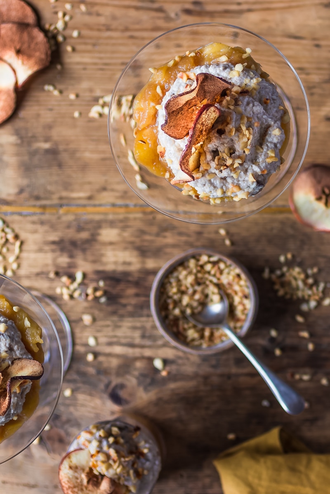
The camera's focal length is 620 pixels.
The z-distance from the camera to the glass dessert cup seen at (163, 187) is 36.4 cm.
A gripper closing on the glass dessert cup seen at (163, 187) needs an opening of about 11.6 cm.
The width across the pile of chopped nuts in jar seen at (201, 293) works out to 6.3 cm.
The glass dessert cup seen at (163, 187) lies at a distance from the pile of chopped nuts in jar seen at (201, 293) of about 9.4 cm.
